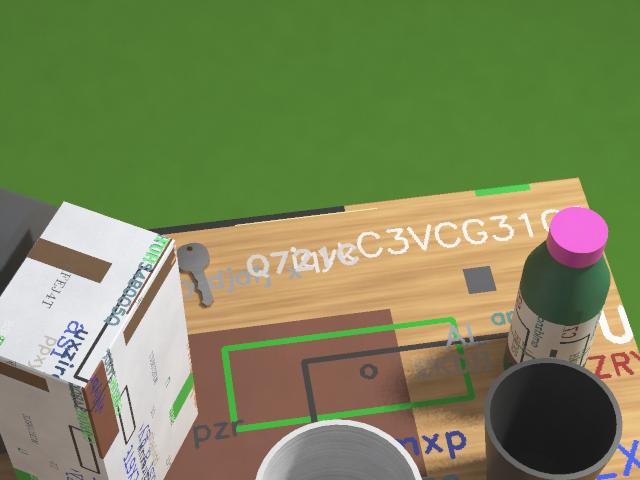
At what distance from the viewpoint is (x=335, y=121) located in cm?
199.9

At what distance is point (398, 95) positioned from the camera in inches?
79.94

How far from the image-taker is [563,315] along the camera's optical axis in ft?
2.390

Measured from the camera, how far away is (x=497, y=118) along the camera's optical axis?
6.578 feet

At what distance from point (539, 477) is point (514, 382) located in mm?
61

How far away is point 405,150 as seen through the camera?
6.455 ft

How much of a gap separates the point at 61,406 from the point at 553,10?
1.646 metres

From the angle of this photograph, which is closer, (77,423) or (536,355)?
(77,423)

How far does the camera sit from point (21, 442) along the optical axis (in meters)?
0.683

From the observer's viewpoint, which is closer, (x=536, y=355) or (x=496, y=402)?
(x=496, y=402)

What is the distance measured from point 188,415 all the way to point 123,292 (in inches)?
6.27

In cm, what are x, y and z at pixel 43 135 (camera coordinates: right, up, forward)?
(-40.2, 15.2, 197.9)

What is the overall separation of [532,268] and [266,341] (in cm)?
17.9

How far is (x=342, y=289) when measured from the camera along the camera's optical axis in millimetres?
846

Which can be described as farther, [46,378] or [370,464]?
[370,464]

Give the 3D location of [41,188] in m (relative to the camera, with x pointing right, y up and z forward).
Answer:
(-0.393, 0.073, 1.921)

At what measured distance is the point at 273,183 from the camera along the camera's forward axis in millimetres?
1930
